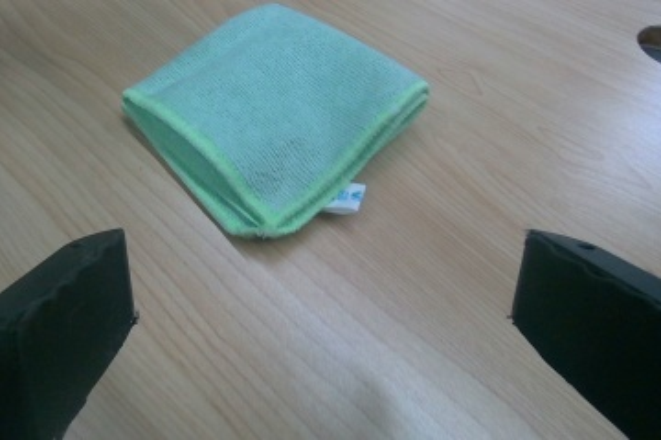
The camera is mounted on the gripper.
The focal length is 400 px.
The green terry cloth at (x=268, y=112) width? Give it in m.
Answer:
0.12 meters
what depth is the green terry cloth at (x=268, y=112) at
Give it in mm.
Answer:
198 millimeters
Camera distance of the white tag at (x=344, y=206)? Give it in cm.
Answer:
19 centimeters
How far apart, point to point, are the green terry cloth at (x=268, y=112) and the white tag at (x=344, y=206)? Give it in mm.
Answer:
60 millimeters
